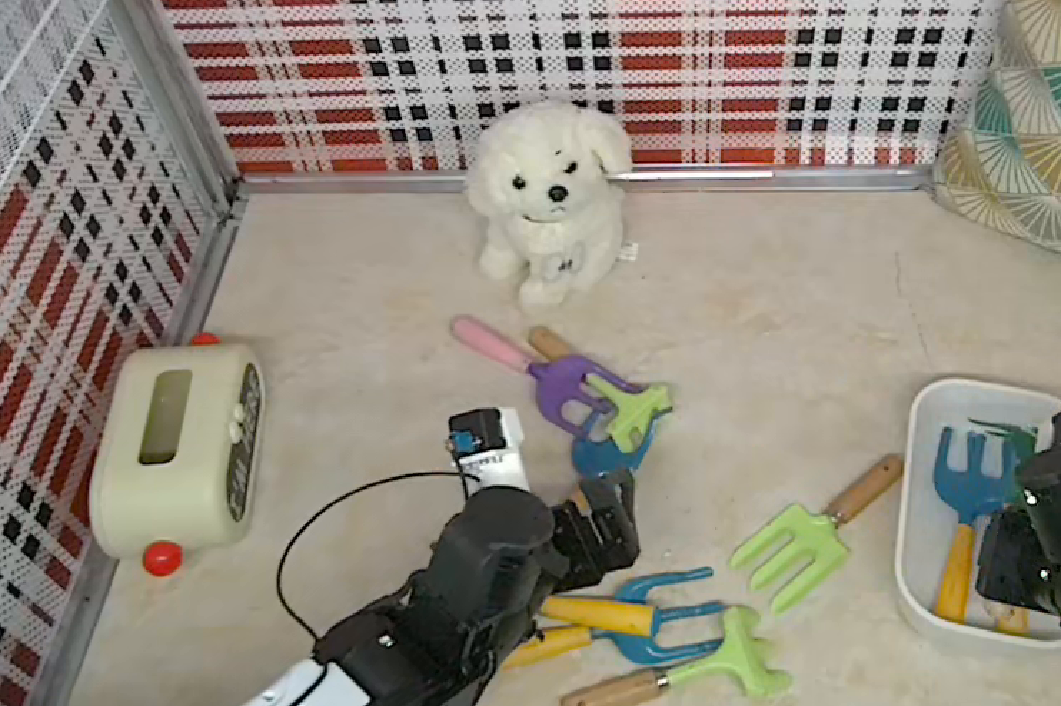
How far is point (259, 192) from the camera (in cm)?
125.5
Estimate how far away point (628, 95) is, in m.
1.217
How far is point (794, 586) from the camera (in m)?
0.917
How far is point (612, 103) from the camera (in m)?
1.231
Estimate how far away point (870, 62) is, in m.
1.185
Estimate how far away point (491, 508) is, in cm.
64.4
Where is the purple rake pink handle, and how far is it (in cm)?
(568, 396), 102.8 cm
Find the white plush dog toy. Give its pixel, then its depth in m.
(544, 179), 0.990 m
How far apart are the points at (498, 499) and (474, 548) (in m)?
0.048
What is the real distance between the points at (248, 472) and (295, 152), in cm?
45.1
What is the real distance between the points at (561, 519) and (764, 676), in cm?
25.3
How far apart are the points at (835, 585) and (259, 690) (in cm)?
51.3
